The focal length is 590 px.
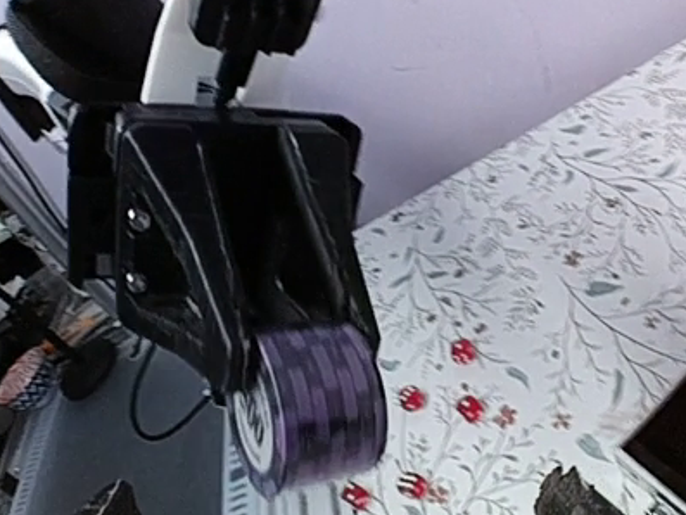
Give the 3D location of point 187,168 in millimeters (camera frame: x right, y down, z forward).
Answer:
(-40, -23, 148)

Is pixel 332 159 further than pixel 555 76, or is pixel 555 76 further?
pixel 555 76

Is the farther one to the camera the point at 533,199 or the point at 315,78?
the point at 315,78

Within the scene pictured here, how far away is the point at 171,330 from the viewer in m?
0.153

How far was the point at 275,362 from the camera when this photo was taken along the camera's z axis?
0.118 m

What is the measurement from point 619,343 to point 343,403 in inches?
14.29

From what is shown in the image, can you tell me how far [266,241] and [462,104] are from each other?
620 mm

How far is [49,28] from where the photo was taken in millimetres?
207

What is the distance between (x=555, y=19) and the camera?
2.211ft

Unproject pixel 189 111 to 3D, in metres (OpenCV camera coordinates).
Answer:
(-0.047, -0.045, 0.174)

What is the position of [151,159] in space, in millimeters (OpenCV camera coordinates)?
(-50, -25, 148)

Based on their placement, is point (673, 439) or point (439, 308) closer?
point (673, 439)

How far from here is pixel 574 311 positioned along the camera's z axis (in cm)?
45.9

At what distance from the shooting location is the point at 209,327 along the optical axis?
0.128m

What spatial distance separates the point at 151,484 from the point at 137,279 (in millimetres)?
485

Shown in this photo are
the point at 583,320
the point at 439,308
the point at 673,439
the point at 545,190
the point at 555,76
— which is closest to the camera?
the point at 673,439

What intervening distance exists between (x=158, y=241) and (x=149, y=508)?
0.482 m

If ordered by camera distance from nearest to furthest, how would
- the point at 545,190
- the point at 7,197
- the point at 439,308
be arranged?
the point at 439,308
the point at 545,190
the point at 7,197

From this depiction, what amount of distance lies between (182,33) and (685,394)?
344 mm

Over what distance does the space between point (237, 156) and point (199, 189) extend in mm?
27

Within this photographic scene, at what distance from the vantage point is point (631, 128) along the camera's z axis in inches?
22.79

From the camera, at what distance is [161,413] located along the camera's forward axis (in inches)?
25.75

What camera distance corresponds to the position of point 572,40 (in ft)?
2.267
